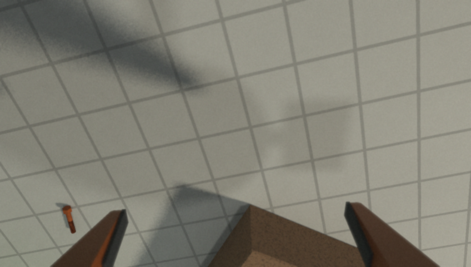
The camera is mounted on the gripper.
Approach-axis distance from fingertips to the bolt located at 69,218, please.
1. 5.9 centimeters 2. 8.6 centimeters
1
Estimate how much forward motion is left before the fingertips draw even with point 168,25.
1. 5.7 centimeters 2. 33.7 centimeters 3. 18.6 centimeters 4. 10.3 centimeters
1
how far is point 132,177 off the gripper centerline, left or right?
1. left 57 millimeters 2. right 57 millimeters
1
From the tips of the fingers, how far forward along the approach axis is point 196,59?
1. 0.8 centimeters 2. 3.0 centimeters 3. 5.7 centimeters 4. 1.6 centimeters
3
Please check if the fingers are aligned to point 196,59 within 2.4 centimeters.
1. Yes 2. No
2
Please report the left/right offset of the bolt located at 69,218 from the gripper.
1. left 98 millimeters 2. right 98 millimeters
1
